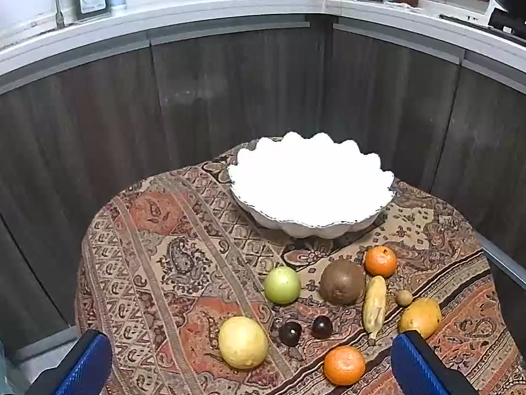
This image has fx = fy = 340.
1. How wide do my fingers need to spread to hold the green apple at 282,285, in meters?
0.05m
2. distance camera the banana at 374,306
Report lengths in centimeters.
40cm
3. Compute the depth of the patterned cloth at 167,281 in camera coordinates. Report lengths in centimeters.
47cm
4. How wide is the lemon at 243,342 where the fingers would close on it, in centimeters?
6cm
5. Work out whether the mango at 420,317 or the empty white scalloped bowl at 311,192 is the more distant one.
The empty white scalloped bowl
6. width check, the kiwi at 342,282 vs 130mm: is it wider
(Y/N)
N
